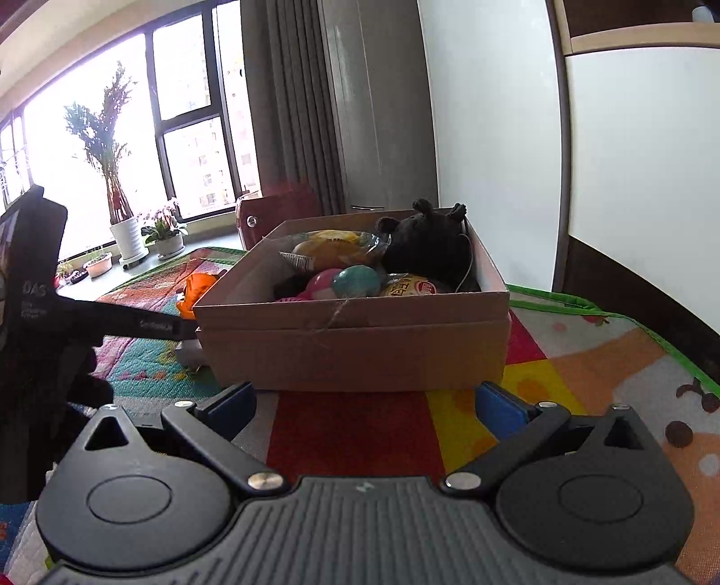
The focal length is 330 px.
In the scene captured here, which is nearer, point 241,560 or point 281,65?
point 241,560

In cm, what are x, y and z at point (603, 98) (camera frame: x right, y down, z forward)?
(20.4, -17.8, 19.3)

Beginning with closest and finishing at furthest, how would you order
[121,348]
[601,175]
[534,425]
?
[534,425], [601,175], [121,348]

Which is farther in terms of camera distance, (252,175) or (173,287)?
(252,175)

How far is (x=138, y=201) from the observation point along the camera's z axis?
2.555 meters

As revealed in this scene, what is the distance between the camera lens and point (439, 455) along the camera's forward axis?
0.518ft

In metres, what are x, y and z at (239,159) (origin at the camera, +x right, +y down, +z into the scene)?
(-1.131, -1.292, 2.647)

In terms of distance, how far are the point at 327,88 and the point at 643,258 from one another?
105.0cm

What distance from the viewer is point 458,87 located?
0.464 m

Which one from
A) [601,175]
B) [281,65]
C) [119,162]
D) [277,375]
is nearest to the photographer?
[277,375]

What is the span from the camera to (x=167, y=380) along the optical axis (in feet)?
0.760

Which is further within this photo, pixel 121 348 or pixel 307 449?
pixel 121 348

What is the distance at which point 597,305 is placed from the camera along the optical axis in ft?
0.927

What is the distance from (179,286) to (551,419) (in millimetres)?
453

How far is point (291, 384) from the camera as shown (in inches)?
8.10

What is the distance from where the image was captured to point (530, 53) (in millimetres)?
257

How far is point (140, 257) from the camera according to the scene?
248.9 centimetres

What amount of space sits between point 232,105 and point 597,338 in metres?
3.110

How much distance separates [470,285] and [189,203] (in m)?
3.189

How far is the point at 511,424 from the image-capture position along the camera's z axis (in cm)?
9.3

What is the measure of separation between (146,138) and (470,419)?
340.1 centimetres

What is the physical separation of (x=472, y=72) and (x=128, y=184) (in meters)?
3.208

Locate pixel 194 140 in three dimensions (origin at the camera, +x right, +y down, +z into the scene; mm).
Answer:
(-1547, -1483, 2475)
